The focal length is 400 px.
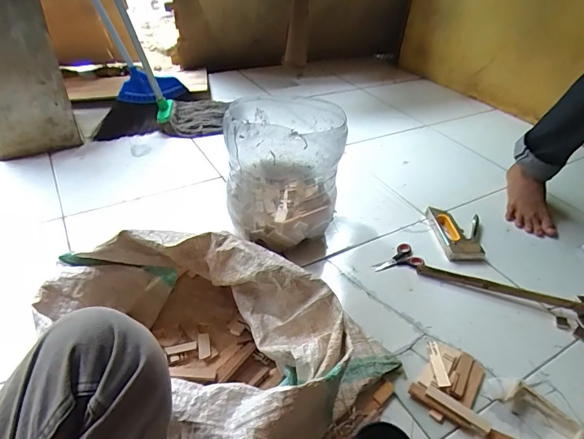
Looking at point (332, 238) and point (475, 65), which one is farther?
point (475, 65)

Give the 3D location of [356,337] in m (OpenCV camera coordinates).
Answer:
(0.111, 0.203, 0.680)

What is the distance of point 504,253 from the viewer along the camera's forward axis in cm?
90.1

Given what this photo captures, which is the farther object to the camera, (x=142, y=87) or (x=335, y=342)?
(x=142, y=87)

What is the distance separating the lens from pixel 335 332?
55.4cm

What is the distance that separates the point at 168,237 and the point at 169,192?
0.42 meters

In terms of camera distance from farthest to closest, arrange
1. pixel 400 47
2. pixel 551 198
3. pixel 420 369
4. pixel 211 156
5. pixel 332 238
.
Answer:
1. pixel 400 47
2. pixel 211 156
3. pixel 551 198
4. pixel 332 238
5. pixel 420 369

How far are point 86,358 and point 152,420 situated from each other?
8.4 centimetres

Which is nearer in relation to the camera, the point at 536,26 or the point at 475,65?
the point at 536,26

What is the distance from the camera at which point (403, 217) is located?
0.99m

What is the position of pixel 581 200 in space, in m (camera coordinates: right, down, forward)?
(0.769, -0.051, 1.050)

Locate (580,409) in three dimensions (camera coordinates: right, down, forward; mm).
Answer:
(461, 303, 631)

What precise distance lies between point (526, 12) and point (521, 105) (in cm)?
32.6

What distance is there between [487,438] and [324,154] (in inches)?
20.09

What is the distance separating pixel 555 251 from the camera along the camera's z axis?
0.91m

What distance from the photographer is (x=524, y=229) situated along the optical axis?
0.96 meters

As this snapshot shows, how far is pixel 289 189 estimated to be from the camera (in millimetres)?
748

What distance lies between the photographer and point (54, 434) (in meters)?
0.32

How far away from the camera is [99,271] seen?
630 mm

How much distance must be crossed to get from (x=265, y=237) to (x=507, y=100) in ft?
4.07

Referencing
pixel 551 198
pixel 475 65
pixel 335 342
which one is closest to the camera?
pixel 335 342

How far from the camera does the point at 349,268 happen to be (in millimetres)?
848

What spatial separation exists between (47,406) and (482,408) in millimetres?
599
